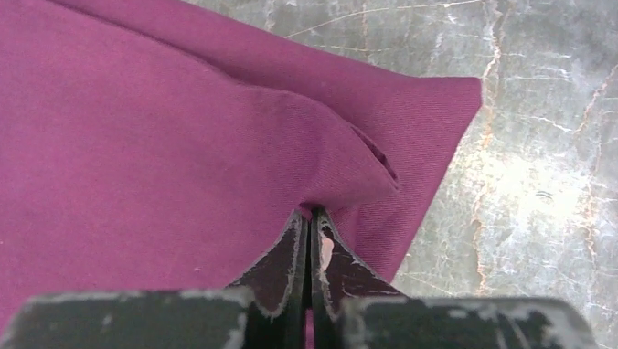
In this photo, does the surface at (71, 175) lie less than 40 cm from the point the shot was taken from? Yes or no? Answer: Yes.
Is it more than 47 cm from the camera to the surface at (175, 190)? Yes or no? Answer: No.
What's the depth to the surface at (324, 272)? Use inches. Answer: 3.4 in.
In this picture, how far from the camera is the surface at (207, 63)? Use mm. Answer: 170 mm.
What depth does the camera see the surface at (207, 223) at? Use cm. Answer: 18.9 cm.
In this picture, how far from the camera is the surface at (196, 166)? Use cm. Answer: 18.6 cm.
